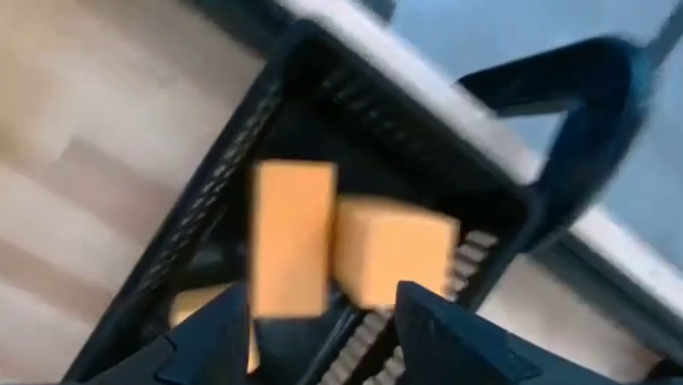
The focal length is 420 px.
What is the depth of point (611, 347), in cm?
23.5
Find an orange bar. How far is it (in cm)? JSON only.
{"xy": [294, 238], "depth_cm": 16.2}
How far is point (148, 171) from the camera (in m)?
0.180
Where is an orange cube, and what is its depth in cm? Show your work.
Position in the image: (395, 253)
Endpoints: (333, 248), (454, 263)
Size in pixels = √((454 − 333)² + (263 − 248)²) = 122 px
True size ≈ 4.4 cm
Depth = focal length × true size / size in pixels = 420 × 4.4 / 122 = 15.1 cm
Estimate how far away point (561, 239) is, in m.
0.192
